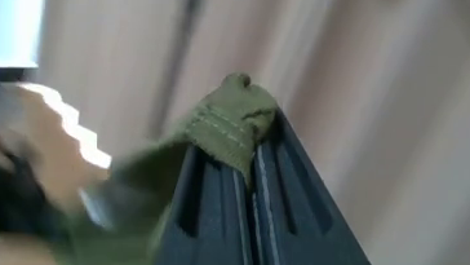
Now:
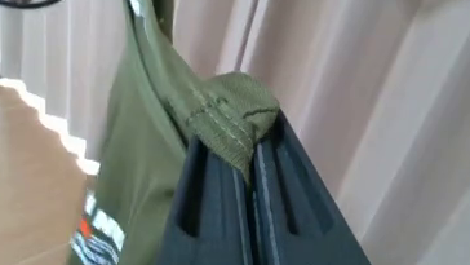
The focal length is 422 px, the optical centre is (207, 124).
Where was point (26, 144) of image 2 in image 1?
[48, 152]
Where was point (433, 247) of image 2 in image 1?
out of view
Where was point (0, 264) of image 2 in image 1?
out of view
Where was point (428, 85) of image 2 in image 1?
out of view
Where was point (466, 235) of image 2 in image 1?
out of view
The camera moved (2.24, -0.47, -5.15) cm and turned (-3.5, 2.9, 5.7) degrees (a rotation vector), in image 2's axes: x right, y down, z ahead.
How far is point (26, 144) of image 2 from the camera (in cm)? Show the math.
In image 1: (48, 152)
Lens distortion: small
Corrected for the turn = (48, 152) rotated by (3.5, -2.9, -5.7) degrees = (26, 144)
Shift in x = 26 - 26 = 0 px, too small to triangulate
Estimated depth ≈ 152.7 cm
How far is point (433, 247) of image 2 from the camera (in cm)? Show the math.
In image 1: out of view, so can't triangulate
Estimated depth ≈ 71.0 cm
